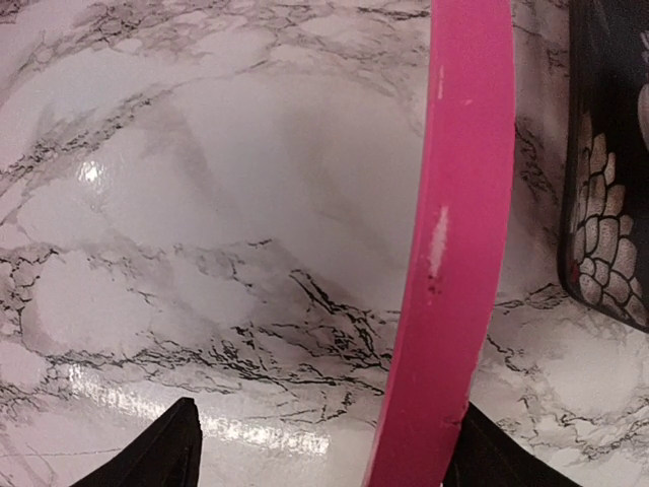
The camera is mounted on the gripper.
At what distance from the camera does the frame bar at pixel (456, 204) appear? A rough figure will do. Around 7 cm.
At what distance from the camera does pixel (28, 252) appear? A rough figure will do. Around 12 cm.
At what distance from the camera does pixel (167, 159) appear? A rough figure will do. Around 12 cm.
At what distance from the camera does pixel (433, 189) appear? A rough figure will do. Around 7 cm.
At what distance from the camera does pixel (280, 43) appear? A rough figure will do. Around 12 cm.
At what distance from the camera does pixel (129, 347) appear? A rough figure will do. Around 12 cm.
